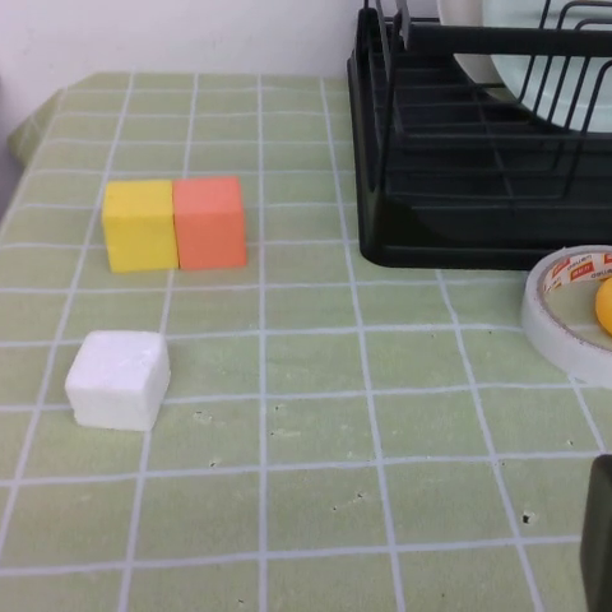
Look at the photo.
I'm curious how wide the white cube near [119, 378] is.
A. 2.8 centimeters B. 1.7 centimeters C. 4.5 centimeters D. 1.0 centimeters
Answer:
C. 4.5 centimeters
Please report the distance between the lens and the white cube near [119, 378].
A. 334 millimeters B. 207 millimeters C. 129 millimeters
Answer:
A. 334 millimeters
